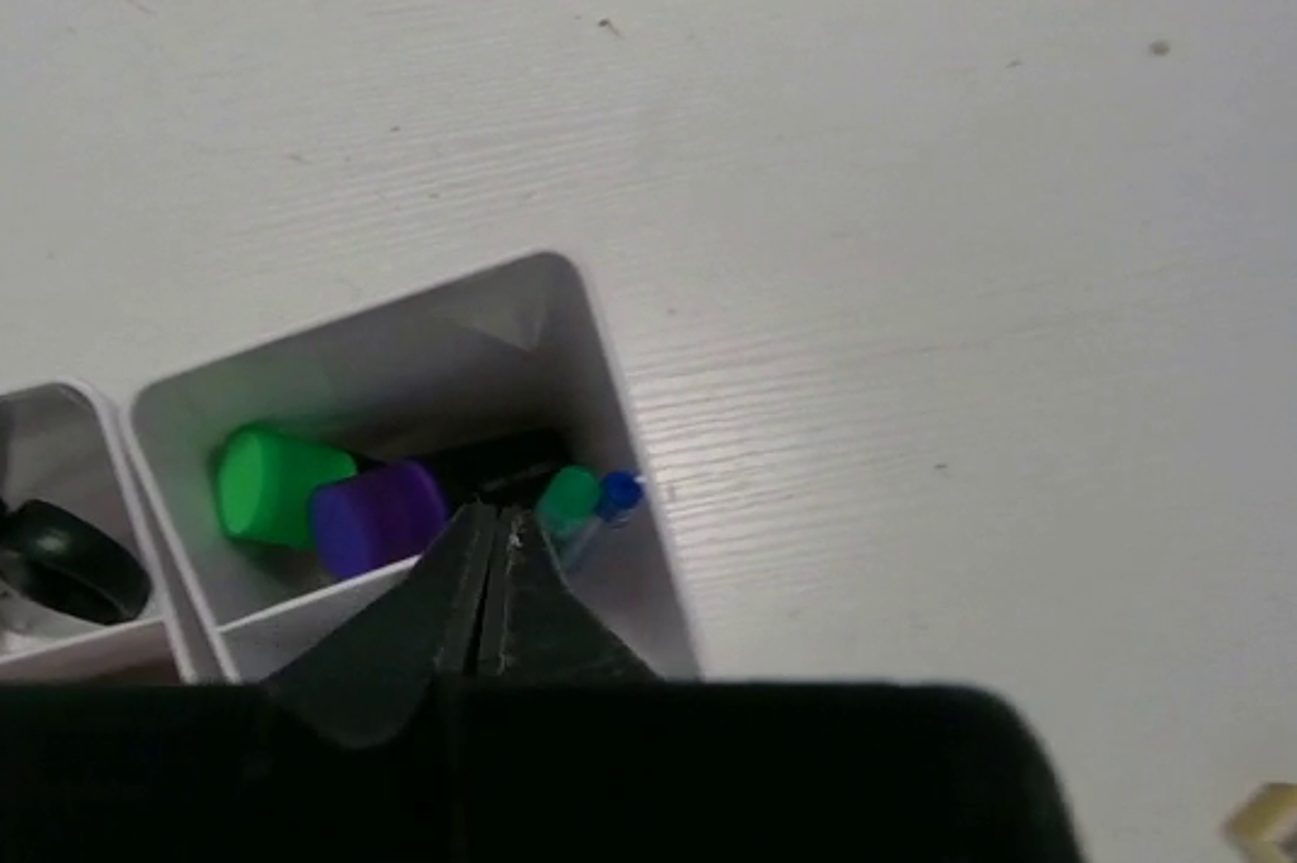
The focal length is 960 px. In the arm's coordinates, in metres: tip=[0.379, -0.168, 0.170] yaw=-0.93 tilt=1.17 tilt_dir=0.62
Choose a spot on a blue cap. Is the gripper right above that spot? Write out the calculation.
Blue cap: at (616, 488)
Spot straight below the gripper: (506, 618)
Gap right in the image ≈ 0.022 m
Gap up in the image ≈ 0.015 m
Image right, in the arm's axes = (cos(yaw), sin(yaw)) = (cos(-0.93), sin(-0.93)) = (0.598, -0.802)
Image up, in the arm's axes = (-sin(yaw), cos(yaw)) = (0.802, 0.598)
Move = gap right · image right + gap up · image up = 0.022 · (0.598, -0.802) + 0.015 · (0.802, 0.598) = (0.025, -0.009) m
New position = tip + move = (0.379, -0.168) + (0.025, -0.009) = (0.404, -0.177) m
Length of the move = √(0.025² + (-0.009)²) = 0.027 m
Lined up (within 0.02 m)? 0.027 ≥ 0.02, so no
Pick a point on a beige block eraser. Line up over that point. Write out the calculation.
Beige block eraser: at (1281, 827)
Spot straight below the gripper: (506, 618)
Gap right in the image ≈ 0.226 m
Gap up in the image ≈ -0.061 m
Image right, in the arm's axes = (cos(yaw), sin(yaw)) = (cos(-0.93), sin(-0.93)) = (0.598, -0.802)
Image up, in the arm's axes = (-sin(yaw), cos(yaw)) = (0.802, 0.598)
Move = gap right · image right + gap up · image up = 0.226 · (0.598, -0.802) + (-0.061) · (0.802, 0.598) = (0.086, -0.218) m
New position = tip + move = (0.379, -0.168) + (0.086, -0.218) = (0.465, -0.386) m
Length of the move = √(0.086² + (-0.218)²) = 0.234 m
Already lined up (within 0.02 m)? 0.234 ≥ 0.02, so no
